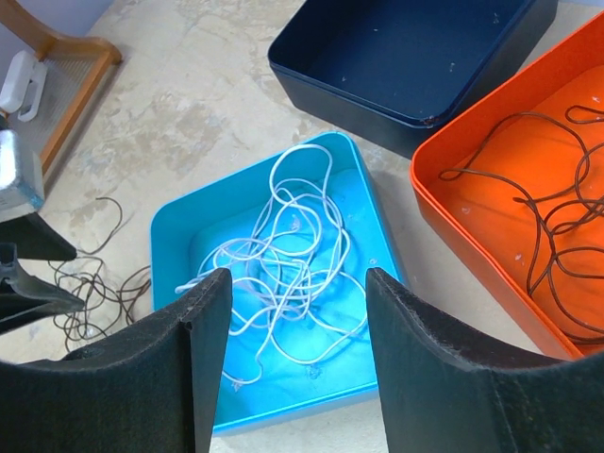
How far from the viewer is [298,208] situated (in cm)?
33.1

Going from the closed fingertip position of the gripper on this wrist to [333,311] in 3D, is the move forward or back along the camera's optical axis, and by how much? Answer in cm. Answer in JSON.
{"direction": "forward", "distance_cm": 16.1}

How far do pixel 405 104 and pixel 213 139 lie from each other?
203 mm

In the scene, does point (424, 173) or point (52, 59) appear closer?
point (424, 173)

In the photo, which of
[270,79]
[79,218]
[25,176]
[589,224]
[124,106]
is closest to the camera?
[25,176]

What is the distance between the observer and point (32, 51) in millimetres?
632

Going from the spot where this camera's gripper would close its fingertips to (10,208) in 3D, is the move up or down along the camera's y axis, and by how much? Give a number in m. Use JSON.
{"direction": "up", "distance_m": 0.027}

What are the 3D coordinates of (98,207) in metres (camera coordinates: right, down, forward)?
(-0.235, -0.022, 0.473)

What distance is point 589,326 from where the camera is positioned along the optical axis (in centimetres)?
24.4

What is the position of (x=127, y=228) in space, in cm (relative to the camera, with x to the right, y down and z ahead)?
(-18.7, 0.3, 43.9)

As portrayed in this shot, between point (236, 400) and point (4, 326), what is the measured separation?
17.9cm

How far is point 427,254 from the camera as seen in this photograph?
30.5 centimetres

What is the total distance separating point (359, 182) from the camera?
13.65 inches

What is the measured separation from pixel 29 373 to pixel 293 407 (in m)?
0.219

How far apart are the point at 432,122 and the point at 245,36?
12.00 inches

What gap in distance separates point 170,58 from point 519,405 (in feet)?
1.896

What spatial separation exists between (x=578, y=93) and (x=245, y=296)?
302 millimetres

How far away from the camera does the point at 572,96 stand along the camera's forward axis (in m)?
0.306

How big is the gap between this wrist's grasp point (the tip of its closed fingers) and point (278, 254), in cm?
20.1

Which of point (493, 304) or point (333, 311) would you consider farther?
point (333, 311)

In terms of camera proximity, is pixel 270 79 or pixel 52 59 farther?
pixel 52 59

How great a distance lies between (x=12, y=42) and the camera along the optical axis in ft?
2.032

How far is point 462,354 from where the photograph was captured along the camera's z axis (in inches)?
2.78

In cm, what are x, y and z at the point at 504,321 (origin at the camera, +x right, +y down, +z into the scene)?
(13.3, 6.2, 26.7)

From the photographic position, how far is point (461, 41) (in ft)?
1.205

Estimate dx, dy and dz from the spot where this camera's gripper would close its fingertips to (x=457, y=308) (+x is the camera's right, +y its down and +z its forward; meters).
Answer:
(0.109, 0.039, 0.133)

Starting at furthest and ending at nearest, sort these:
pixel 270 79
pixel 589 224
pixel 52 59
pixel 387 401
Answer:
pixel 52 59
pixel 270 79
pixel 589 224
pixel 387 401
